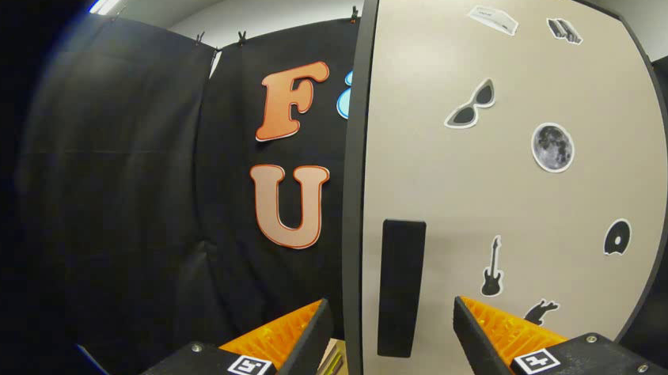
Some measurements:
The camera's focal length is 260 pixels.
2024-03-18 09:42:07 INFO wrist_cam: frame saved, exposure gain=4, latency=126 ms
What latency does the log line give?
126 ms
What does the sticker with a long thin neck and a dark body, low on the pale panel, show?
An electric guitar
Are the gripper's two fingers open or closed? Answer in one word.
Open
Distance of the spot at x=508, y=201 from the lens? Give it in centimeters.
16.3cm
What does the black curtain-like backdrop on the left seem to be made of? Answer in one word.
Fabric
